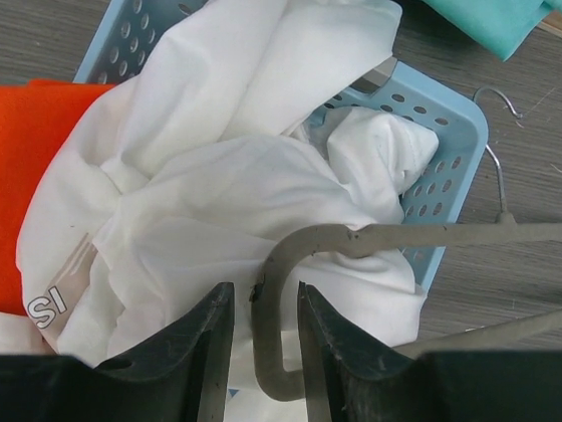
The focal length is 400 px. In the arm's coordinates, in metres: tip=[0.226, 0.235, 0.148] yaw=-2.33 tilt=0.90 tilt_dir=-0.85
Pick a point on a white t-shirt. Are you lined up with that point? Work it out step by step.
White t-shirt: pixel (216, 191)
Where the gripper would land if lowered vertically: (264, 292)
Error right in the image ≈ -0.018 m
Error up in the image ≈ 0.041 m
Image right, in the arm's axes = (cos(yaw), sin(yaw)) = (cos(-2.33), sin(-2.33)) = (-0.688, -0.725)
Image up, in the arm's axes = (-sin(yaw), cos(yaw)) = (0.725, -0.688)
Move = error right × image right + error up × image up = -0.018 × (-0.688, -0.725) + 0.041 × (0.725, -0.688) = (0.042, -0.015) m
New position = tip + move = (0.226, 0.235) + (0.042, -0.015) = (0.268, 0.220) m
Length of the move = √(0.042² + (-0.015)²) = 0.045 m
Lined up (within 0.02 m)? 0.045 ≥ 0.02, so no
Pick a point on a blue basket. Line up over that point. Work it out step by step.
Blue basket: pixel (452, 151)
Where the gripper would land if lowered vertically: (264, 292)
Error right in the image ≈ 0.120 m
Error up in the image ≈ 0.075 m
Image right, in the arm's axes = (cos(yaw), sin(yaw)) = (cos(-2.33), sin(-2.33)) = (-0.688, -0.725)
Image up, in the arm's axes = (-sin(yaw), cos(yaw)) = (0.725, -0.688)
Move = error right × image right + error up × image up = 0.120 × (-0.688, -0.725) + 0.075 × (0.725, -0.688) = (-0.028, -0.139) m
New position = tip + move = (0.226, 0.235) + (-0.028, -0.139) = (0.198, 0.096) m
Length of the move = √((-0.028)² + (-0.139)²) = 0.142 m
Lined up before the move (within 0.02 m)? 0.142 ≥ 0.02, so no
